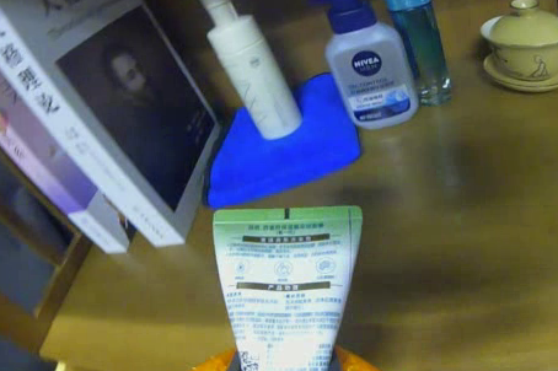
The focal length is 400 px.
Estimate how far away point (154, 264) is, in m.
0.311
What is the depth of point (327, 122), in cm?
33.1
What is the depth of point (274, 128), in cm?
34.2
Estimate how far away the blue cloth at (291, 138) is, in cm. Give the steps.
Physical size ≈ 12.7 cm
Edge pixels: (210, 174), (346, 114)
Size in the image = sqrt((346 - 210)^2 + (174 - 114)^2) = 149 px
Depth = focal length * physical size / size in the image = 400 * 12.7 / 149 = 34.1 cm
